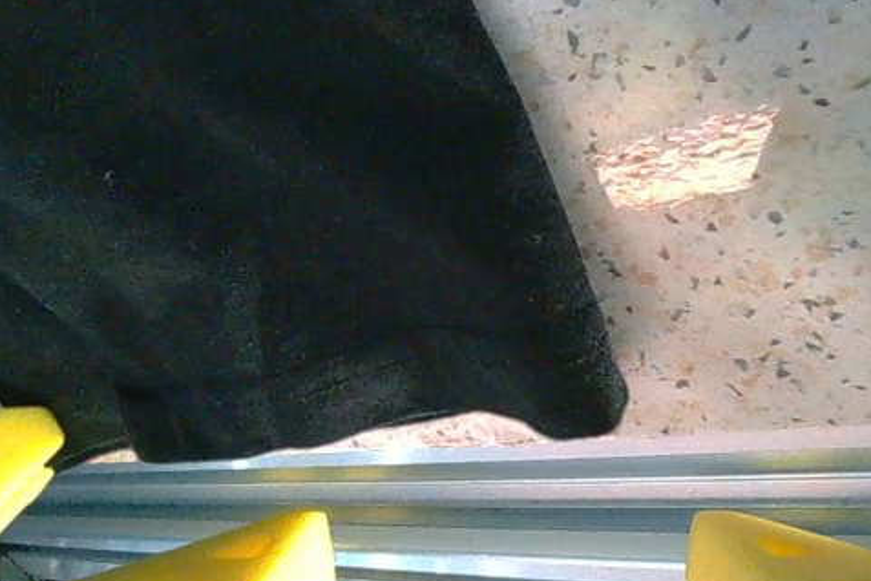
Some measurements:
Does a leftward nudge carry the black cloth @ (236, 209) away from the centre or toward the centre of the image?
Answer:
Away from the centre
Does the left half of the photo contain less or more of the black cloth @ (236, 209) than the right half?
Answer:
More
